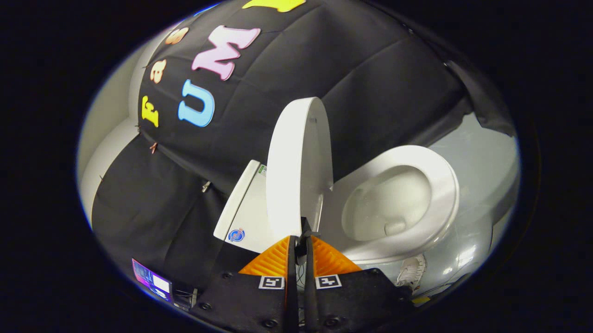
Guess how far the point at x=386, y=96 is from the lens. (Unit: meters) Looks like 0.502 m.
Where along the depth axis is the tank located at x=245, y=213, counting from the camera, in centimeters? Around 44.7 cm.
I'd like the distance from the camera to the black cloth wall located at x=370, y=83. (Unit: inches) The camera is 18.8 in from the black cloth wall located at x=370, y=83.
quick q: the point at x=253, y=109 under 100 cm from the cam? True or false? true
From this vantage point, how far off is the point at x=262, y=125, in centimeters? About 74.6 cm from the camera.
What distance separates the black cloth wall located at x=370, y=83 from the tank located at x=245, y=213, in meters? About 0.742 m, straight-line.
